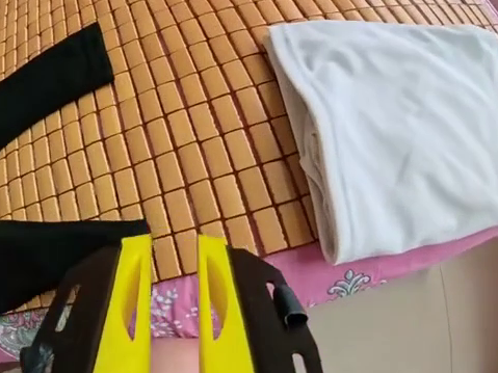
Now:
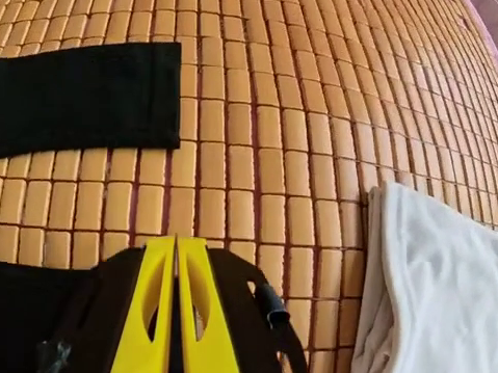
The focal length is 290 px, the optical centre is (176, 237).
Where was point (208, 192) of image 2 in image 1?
[144, 94]
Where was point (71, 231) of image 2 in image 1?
[66, 156]
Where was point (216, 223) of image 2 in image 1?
[154, 109]
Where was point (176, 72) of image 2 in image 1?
[99, 38]
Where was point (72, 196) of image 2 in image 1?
[61, 136]
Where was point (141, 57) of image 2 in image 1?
[74, 40]
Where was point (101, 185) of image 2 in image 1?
[77, 122]
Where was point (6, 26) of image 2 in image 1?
out of view
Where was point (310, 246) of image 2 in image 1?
[227, 93]
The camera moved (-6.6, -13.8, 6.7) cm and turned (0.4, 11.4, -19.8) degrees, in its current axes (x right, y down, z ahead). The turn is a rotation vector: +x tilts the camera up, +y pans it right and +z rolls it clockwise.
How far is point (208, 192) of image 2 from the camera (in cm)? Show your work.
Same point in image 1: (144, 94)
Lens distortion: too large to triangulate
Estimated depth ≈ 23.5 cm
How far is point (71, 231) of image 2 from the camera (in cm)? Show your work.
Same point in image 1: (66, 156)
Lens distortion: too large to triangulate
Estimated depth ≈ 23.3 cm
